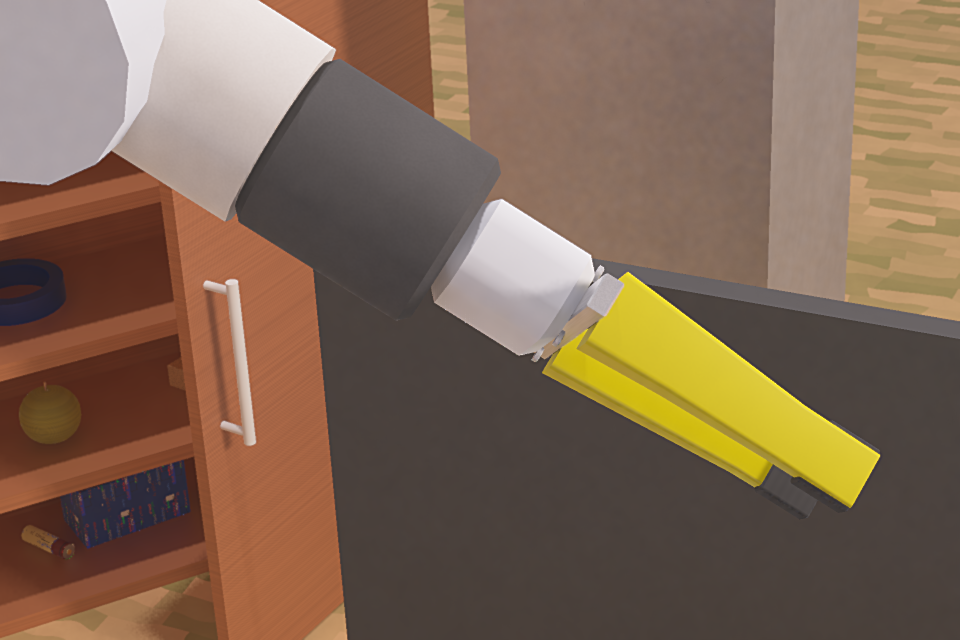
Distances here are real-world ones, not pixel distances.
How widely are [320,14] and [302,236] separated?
4.402ft

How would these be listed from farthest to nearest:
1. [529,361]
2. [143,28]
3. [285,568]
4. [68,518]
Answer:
[68,518], [285,568], [529,361], [143,28]

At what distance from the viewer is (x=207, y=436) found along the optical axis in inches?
73.57

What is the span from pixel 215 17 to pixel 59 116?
0.164ft

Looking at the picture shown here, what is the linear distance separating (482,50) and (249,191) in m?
1.252

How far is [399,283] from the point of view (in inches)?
21.99

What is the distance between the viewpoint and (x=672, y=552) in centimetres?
127.6

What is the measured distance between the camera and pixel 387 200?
1.809 feet

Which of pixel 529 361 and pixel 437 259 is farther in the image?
pixel 529 361

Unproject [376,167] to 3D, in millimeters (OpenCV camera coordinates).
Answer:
(-28, -41, 552)

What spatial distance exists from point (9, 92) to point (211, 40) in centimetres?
5.6

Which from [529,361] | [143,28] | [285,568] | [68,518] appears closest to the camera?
[143,28]

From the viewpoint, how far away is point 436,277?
21.97 inches

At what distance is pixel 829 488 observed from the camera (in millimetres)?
560

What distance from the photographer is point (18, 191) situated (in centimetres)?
198.9

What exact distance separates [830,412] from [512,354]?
0.203 m

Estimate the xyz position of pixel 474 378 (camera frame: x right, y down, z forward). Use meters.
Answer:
(-0.003, 0.037, 1.281)

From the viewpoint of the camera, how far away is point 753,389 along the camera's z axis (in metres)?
0.557

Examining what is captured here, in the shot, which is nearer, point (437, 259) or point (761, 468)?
point (437, 259)

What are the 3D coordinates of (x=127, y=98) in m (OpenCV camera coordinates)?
(-0.093, -0.058, 0.535)

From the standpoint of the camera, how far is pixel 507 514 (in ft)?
4.332

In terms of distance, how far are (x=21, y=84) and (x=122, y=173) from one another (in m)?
1.495
